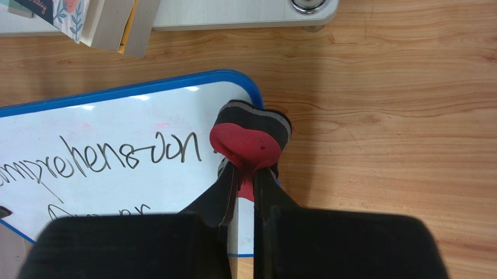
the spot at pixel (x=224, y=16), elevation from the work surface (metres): 0.06
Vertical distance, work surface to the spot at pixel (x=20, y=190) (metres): 0.10
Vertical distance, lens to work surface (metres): 0.25
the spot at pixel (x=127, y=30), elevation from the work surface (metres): 0.09
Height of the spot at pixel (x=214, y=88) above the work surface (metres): 0.13
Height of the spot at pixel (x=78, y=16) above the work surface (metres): 0.12
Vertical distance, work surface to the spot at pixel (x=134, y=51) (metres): 0.07
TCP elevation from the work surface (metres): 0.12
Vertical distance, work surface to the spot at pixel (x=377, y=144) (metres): 0.00
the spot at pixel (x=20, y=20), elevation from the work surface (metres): 0.06
